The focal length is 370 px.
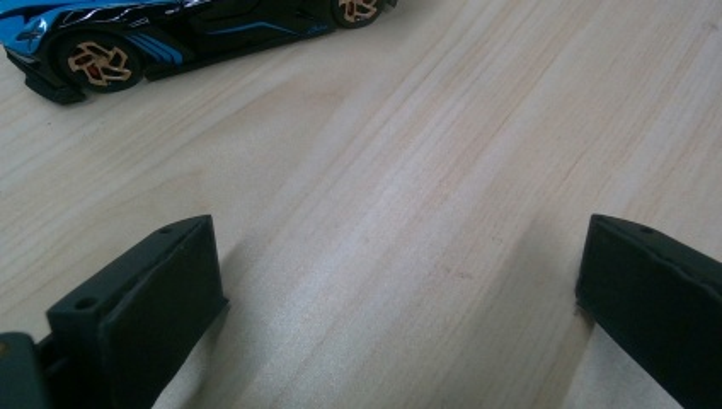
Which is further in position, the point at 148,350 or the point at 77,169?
the point at 77,169

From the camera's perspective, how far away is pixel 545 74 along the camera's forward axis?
0.137m

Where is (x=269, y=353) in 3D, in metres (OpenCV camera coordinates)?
(-0.023, 0.038, 0.094)

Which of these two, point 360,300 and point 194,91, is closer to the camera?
point 360,300

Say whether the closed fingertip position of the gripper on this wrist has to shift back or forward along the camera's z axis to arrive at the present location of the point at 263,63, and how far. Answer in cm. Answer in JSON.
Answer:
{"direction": "forward", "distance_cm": 2.5}

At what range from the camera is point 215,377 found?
0.091 metres

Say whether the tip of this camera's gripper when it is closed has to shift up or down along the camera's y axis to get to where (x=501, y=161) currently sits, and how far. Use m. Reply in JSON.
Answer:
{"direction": "up", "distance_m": 0.022}

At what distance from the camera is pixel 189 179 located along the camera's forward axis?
0.381ft

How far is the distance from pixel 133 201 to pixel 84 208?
15mm

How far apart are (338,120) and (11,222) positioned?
10.4cm

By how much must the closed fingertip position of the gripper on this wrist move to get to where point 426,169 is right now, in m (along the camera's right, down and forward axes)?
(0.011, -0.019, 0.005)

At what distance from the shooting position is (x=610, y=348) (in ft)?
0.310

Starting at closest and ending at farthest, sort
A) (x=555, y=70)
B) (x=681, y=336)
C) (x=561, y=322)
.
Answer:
(x=681, y=336) → (x=561, y=322) → (x=555, y=70)

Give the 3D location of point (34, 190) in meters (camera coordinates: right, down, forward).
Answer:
(-0.101, -0.005, 0.114)

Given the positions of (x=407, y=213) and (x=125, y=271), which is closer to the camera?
(x=125, y=271)

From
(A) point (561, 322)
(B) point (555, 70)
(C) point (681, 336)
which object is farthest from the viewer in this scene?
(B) point (555, 70)

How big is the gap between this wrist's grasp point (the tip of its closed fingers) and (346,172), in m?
0.023

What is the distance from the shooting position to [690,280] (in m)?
0.060

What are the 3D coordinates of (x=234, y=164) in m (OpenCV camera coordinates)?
(-0.041, -0.013, 0.119)

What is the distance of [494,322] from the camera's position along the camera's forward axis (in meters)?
0.097

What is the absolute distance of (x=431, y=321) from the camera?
0.097m

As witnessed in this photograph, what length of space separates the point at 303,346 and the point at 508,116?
0.327ft

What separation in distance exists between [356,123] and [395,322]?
0.066 m

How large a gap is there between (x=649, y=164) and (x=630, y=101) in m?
0.027

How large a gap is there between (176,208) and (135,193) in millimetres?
15

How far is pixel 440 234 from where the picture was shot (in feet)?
0.356

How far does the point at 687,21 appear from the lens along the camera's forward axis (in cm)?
15.1
